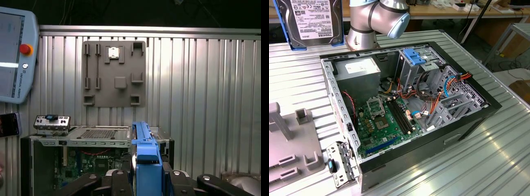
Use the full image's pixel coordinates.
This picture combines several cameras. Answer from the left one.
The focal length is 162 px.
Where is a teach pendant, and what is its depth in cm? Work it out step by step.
Pixel: (12, 53)
Endpoints: (19, 9), (19, 103)
Apparent size = 103 − 9 = 94 px
Physical size ≈ 29.8 cm
Distance = focal length × physical size / apparent size = 162 × 29.8 / 94 = 51.4 cm
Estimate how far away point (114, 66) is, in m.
0.53
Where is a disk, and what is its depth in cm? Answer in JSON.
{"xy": [143, 143], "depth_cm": 15.7}
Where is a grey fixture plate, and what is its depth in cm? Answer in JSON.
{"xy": [114, 73], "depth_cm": 53.3}
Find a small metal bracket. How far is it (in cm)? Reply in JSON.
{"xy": [114, 52], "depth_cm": 52.0}
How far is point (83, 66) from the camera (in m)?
0.53
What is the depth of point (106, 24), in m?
1.36
